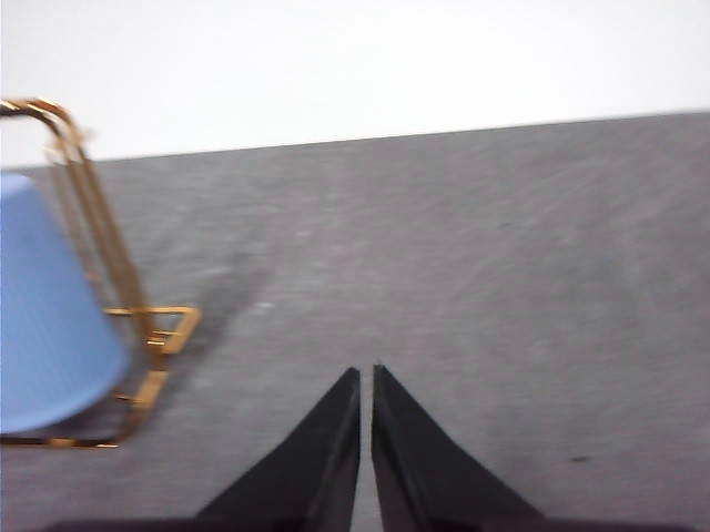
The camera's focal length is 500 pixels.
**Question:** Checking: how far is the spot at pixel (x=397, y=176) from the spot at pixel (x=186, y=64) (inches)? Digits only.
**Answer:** 13.1

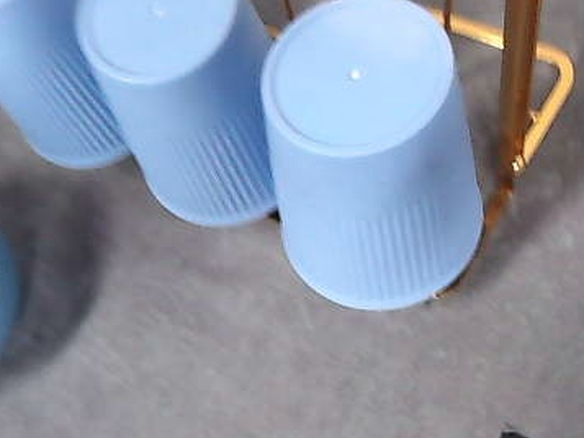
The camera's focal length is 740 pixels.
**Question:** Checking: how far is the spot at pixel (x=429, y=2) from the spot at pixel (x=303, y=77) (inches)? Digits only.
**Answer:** 7.3

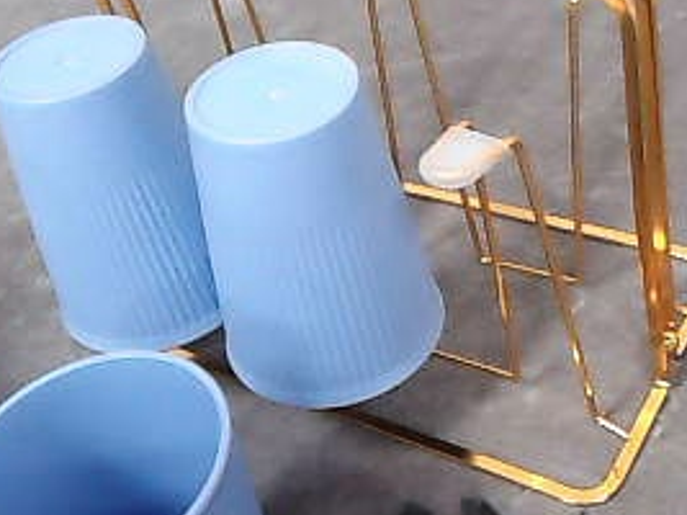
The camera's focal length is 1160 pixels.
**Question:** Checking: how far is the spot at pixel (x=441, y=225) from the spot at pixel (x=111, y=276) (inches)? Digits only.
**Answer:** 6.3

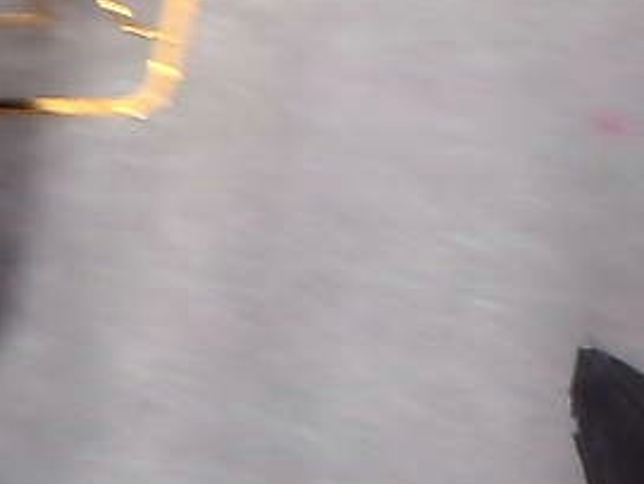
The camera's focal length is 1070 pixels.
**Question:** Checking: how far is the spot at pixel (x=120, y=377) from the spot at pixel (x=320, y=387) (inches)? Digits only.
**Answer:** 2.5

